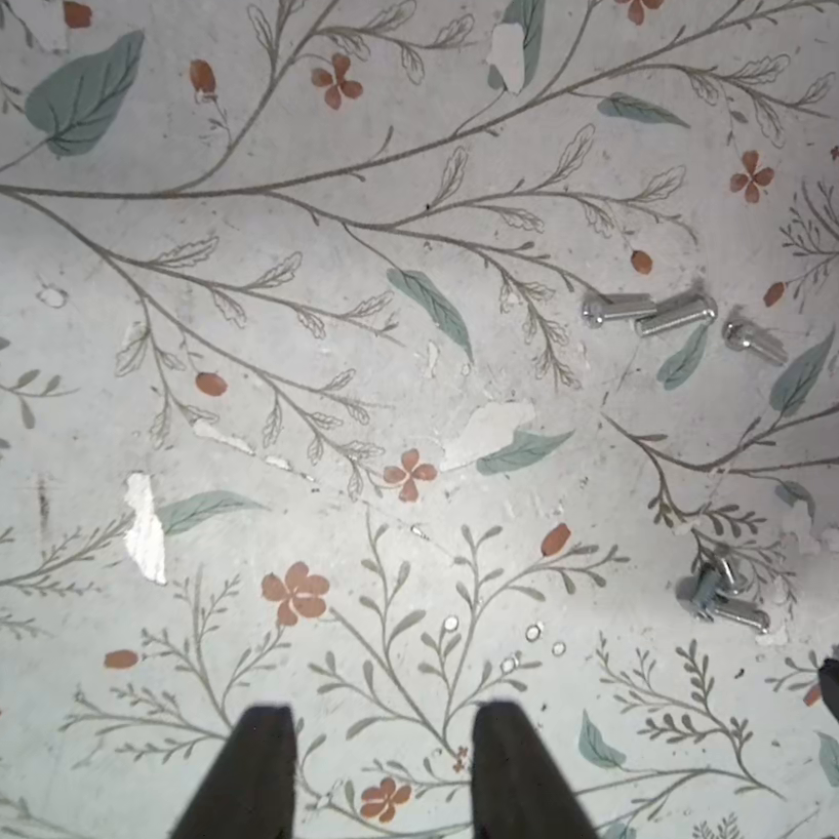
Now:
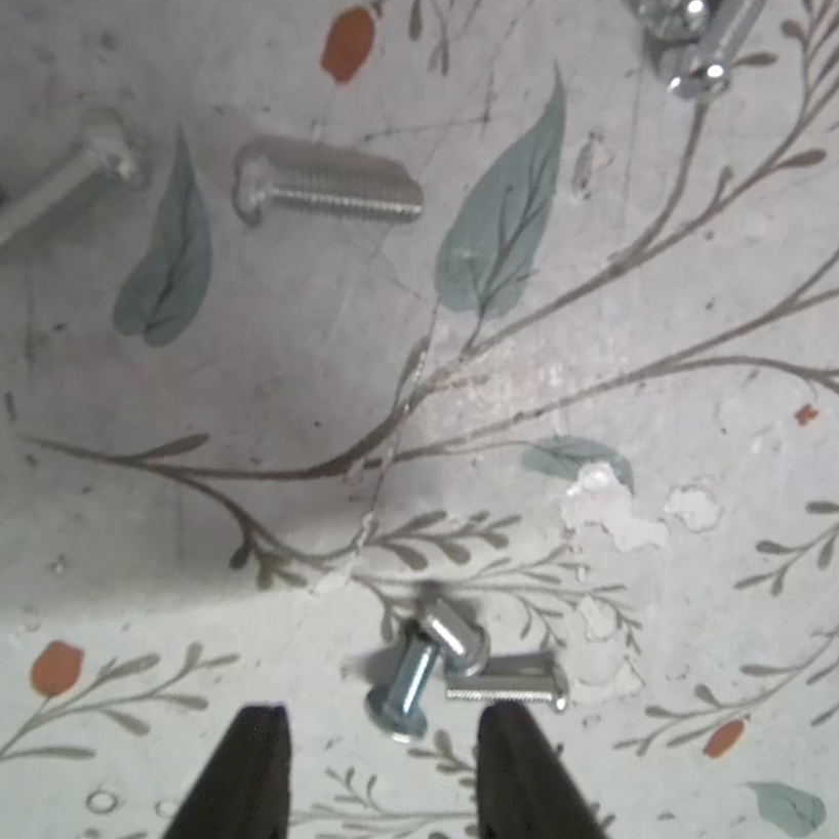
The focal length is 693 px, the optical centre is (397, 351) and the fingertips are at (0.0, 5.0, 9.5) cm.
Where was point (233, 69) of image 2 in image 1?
[736, 290]
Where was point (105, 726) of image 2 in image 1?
[557, 582]
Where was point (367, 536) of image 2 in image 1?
[705, 509]
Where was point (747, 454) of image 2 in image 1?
out of view
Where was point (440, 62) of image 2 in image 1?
[800, 309]
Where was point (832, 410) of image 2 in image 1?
out of view
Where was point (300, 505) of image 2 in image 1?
[687, 481]
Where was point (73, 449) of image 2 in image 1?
[617, 425]
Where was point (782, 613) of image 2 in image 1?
out of view
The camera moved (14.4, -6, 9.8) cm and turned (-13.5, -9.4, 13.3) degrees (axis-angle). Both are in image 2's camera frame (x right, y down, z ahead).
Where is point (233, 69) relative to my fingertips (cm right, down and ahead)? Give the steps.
Match in image 1: (736, 290)
Lens distortion: small
Without the rotation = (736, 290) rotated by (13.5, 9.4, -13.3) degrees = (872, -3)
Disparity in x = 872 - 233 = 639 px
Pixels from centre = 872 - 397 = 475 px
Depth = (focal length × move right - pixels from centre × move ahead) / disparity = (693 × 14.4 - 475 × 9.8) / 639 = (9979.2 - 4655) / 639 = 5324.2 / 639 = 8.3 cm
Right of the camera ≈ -2.0 cm
Down from the camera ≈ -3.2 cm
Offset = (right, down, depth) - fingertips = (-2.0, -3.2, 8.3) - (0.0, 5.0, 9.5) = (-2.0, -8.2, -1.2) cm
Between the fingers? no
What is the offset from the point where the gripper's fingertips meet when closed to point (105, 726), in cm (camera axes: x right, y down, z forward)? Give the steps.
Match in image 1: (557, 582)
Lens distortion: small
Without the rotation = (557, 582) rotated by (13.5, 9.4, -13.3) degrees = (704, 364)
Disparity in x = 704 - 105 = 599 px
Pixels from centre = 704 - 397 = 307 px
Depth = (focal length × move right - pixels from centre × move ahead) / disparity = (693 × 14.4 - 307 × 9.8) / 599 = (9979.2 - 3008.6) / 599 = 6970.6 / 599 = 11.6 cm
Right of the camera ≈ -4.9 cm
Down from the camera ≈ 5.9 cm
Offset = (right, down, depth) - fingertips = (-4.9, 5.9, 11.6) - (0.0, 5.0, 9.5) = (-4.9, 0.9, 2.1) cm
Between the fingers? maybe
